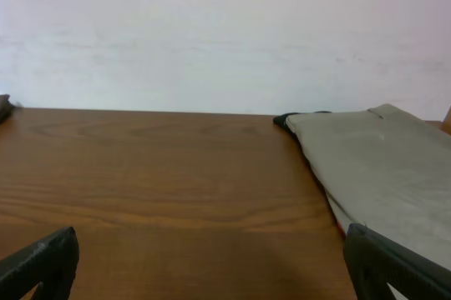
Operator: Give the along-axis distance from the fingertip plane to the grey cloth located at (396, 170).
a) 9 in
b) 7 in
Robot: a
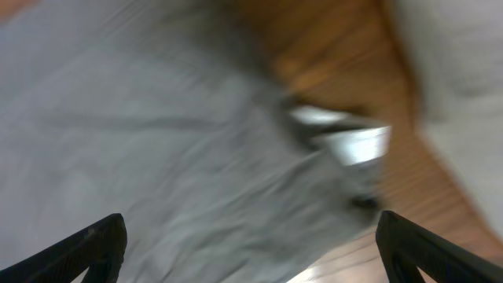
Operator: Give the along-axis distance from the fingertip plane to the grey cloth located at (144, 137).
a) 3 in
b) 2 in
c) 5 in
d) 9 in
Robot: c
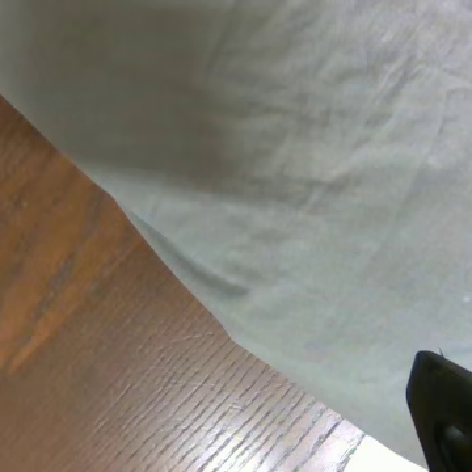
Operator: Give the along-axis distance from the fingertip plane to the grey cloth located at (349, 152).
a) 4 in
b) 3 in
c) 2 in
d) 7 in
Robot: a
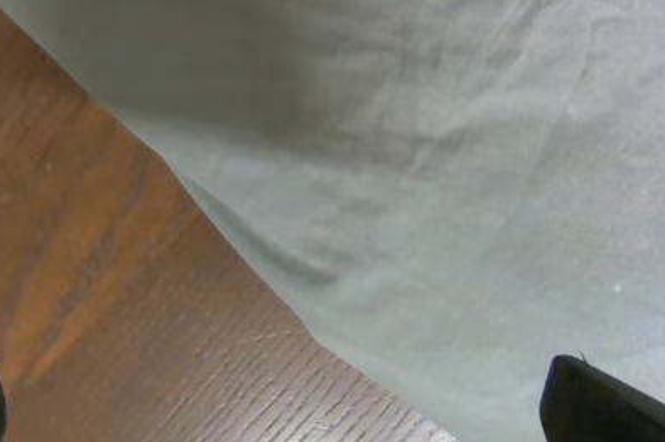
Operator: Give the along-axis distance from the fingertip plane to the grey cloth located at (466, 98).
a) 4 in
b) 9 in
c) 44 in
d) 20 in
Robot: a
